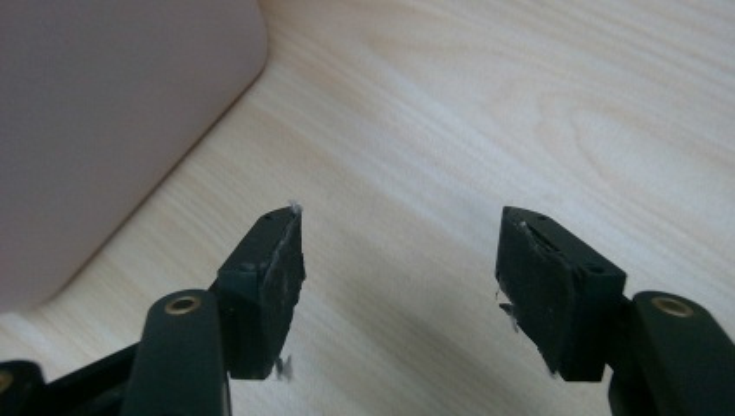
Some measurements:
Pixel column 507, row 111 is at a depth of 14.8cm.
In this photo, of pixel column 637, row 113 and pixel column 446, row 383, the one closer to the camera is pixel column 446, row 383.
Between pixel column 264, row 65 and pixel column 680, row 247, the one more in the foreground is pixel column 680, row 247.
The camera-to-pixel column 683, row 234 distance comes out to 13.0cm.
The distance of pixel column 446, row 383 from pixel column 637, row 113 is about 12.4cm.
